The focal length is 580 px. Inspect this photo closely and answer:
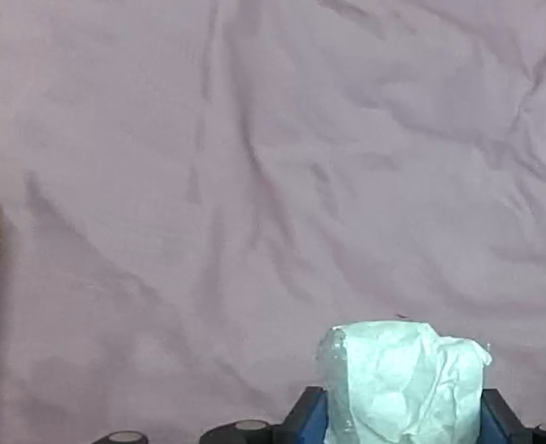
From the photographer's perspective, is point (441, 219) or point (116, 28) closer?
point (441, 219)

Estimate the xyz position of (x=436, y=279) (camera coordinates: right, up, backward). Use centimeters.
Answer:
(8.9, -3.2, -30.5)

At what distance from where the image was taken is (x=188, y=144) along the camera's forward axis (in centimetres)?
32.0

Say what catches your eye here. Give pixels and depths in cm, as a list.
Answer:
- pink sheet [295, 98]: 34.4 cm
- crumpled white soft wad [403, 407]: 12.7 cm

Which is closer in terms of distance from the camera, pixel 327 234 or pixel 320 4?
pixel 327 234

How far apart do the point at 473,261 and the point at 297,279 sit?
10.2 cm

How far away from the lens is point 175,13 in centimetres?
36.1

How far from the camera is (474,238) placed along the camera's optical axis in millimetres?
320

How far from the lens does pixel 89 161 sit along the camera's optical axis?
0.313 metres

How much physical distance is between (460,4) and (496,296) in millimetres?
233

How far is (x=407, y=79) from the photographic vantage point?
36.5cm

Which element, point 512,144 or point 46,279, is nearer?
point 46,279

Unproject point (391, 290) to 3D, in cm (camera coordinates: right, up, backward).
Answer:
(6.3, -3.6, -29.9)

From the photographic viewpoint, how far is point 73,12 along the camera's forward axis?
356mm

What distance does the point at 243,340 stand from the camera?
0.278 meters

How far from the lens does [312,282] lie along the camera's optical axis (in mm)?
297

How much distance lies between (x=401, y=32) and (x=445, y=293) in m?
0.190

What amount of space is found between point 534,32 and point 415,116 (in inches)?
5.92
